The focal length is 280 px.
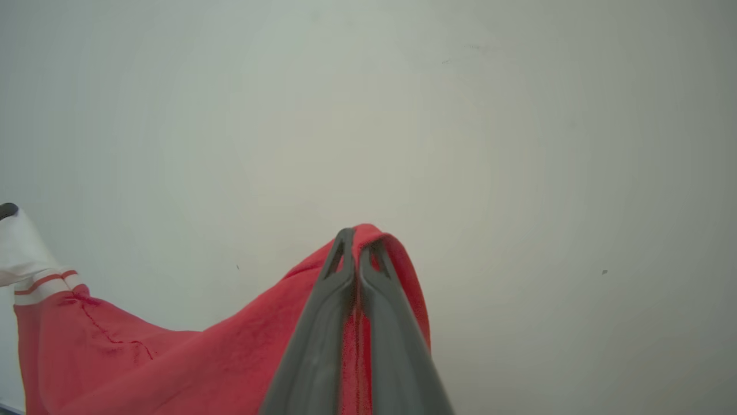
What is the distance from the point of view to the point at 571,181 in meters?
0.354

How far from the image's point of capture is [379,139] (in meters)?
0.412

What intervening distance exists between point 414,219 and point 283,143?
0.268 metres

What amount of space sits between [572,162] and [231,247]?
0.583 meters

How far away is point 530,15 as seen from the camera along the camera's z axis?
34.7 cm

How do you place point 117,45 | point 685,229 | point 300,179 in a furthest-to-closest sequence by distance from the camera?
point 117,45 > point 300,179 > point 685,229

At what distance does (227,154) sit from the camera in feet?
1.825

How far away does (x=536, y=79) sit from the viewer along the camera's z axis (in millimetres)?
350

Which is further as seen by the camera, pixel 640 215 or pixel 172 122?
pixel 172 122

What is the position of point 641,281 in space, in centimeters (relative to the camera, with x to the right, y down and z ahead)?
(34.7, 6.6, 34.5)

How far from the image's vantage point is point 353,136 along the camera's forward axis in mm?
423

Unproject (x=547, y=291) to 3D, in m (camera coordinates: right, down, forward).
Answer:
(0.245, 0.084, 0.380)

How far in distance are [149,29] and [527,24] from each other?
27.25 inches

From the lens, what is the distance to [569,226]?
14.23 inches

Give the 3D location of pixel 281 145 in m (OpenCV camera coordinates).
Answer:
(-0.153, -0.149, 0.502)

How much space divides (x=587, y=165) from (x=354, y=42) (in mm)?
362

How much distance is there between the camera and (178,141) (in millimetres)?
593

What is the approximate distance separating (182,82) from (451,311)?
0.664m

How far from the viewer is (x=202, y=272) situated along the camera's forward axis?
60.1cm

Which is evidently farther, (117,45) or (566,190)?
(117,45)

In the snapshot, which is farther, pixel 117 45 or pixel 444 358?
pixel 117 45

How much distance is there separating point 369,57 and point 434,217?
9.68 inches

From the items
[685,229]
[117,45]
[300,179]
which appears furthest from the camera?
[117,45]
